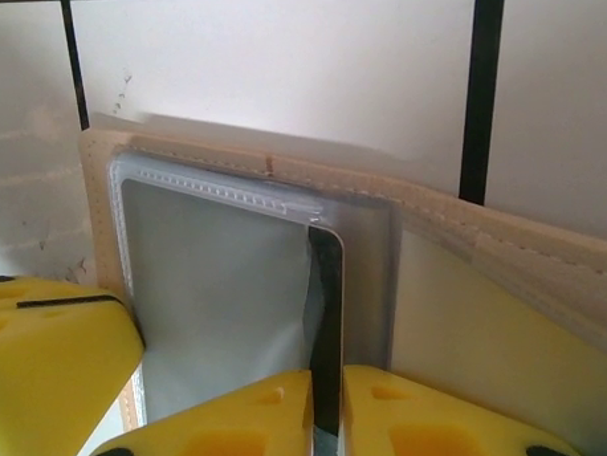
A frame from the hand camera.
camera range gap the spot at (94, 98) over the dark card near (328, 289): 3.2 cm
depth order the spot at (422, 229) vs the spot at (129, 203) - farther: the spot at (129, 203)
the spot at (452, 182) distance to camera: 7.8 cm
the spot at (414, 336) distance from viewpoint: 9.0 cm
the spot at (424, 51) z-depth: 7.4 cm
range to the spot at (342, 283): 9.1 cm
